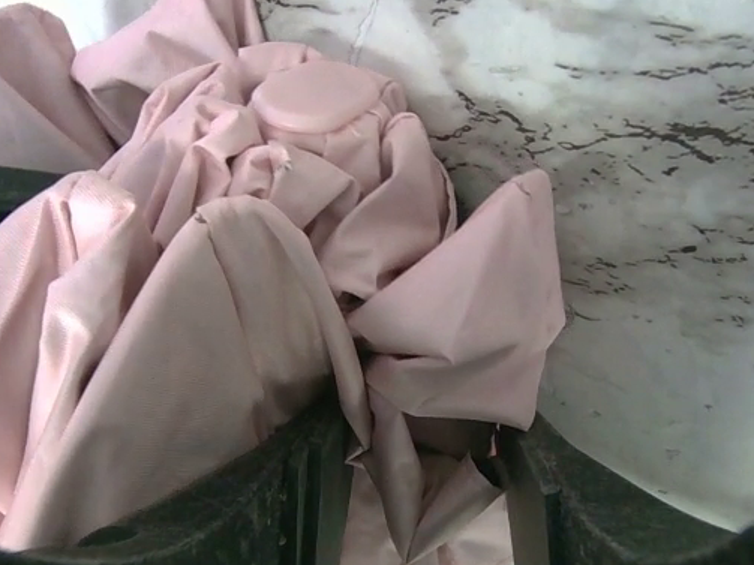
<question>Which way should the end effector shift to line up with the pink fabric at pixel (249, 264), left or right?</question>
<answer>left</answer>
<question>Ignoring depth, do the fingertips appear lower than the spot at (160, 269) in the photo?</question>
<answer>yes</answer>
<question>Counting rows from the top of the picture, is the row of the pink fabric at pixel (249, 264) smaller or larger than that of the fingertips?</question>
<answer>smaller</answer>
